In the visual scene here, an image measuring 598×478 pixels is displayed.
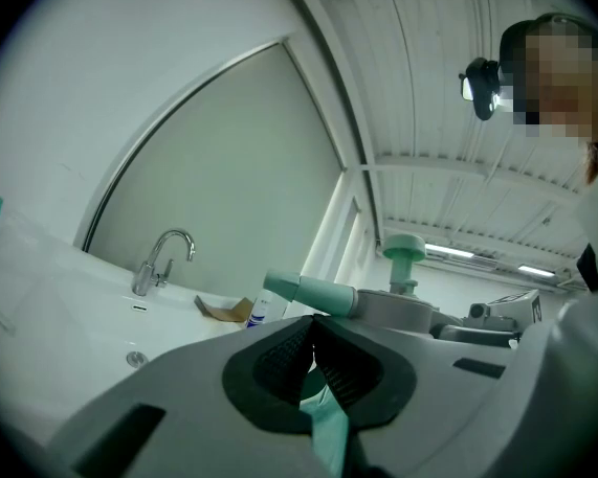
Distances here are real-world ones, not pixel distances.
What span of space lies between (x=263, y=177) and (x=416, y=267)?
4585 mm

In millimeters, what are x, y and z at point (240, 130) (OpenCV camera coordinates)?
(-342, -624, 777)

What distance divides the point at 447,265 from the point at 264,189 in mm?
4630

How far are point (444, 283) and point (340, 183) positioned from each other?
159.17 inches

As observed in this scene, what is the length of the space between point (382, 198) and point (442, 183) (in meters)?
1.092

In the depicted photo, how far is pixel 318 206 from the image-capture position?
1647 millimetres

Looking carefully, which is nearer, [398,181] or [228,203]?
[228,203]

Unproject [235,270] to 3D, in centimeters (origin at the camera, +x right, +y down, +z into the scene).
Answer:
(-41.0, 20.2, 97.2)

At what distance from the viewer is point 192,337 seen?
0.383m

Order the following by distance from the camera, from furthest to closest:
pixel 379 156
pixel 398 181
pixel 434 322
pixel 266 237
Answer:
pixel 398 181 > pixel 379 156 > pixel 266 237 > pixel 434 322

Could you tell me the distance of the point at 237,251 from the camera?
3.153 ft

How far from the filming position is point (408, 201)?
2.421m

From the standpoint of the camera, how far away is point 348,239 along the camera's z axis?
2642 mm

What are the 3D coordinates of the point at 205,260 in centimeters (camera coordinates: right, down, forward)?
(-51.2, 12.1, 80.1)

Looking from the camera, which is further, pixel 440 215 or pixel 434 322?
pixel 440 215

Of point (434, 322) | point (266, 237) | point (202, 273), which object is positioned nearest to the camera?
point (434, 322)

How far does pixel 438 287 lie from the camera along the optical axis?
3246mm

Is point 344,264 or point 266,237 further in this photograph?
point 344,264

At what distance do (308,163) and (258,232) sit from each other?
2.583 ft

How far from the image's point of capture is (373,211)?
3.051 m

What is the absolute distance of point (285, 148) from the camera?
3.564 feet

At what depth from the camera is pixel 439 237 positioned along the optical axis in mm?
2556

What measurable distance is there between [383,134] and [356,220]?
1.536 meters
